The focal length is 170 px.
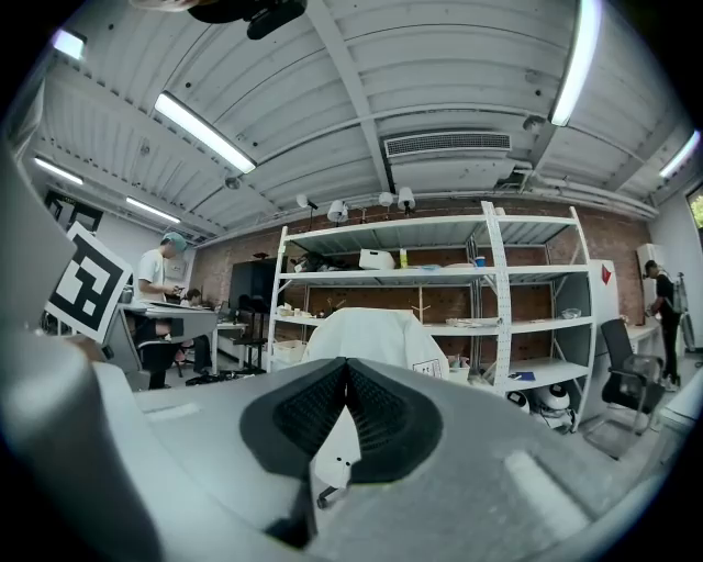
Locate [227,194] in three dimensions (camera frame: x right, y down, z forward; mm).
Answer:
(-2066, -1433, 2311)

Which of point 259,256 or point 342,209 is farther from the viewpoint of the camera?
point 259,256

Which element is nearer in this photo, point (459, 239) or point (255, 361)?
point (459, 239)

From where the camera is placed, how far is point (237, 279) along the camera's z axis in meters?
2.18

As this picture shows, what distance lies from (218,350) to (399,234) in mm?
3788

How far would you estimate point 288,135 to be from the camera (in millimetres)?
1388

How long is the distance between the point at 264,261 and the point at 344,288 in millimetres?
1103

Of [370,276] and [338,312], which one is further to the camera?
[370,276]

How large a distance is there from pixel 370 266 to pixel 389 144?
3.881 feet

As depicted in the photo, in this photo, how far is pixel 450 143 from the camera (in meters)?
1.11

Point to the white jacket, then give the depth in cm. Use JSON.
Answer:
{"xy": [368, 330], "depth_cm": 53.5}

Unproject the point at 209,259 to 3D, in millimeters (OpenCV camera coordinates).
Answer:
(-3547, -469, 3504)

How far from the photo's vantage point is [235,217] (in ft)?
10.02

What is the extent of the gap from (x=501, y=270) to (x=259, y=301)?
244.4 centimetres

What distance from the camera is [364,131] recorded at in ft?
3.96

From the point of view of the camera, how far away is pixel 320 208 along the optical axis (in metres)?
2.30

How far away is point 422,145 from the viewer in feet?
3.97

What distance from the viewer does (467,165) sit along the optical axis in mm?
1248
